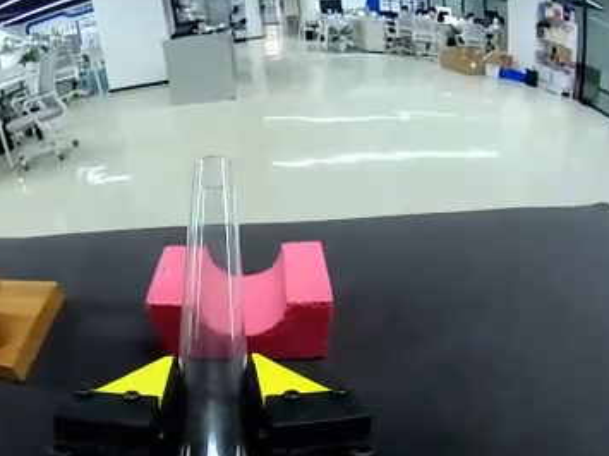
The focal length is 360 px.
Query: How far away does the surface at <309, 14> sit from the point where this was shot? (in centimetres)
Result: 550.7 centimetres
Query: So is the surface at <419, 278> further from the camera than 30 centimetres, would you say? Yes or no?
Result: No
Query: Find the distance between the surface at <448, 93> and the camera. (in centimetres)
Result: 393.1 centimetres
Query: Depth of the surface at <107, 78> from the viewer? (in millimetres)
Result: 4187 millimetres
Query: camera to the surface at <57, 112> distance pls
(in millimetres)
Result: 2392 millimetres
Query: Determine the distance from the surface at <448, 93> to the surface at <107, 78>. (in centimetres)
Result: 448.8 centimetres
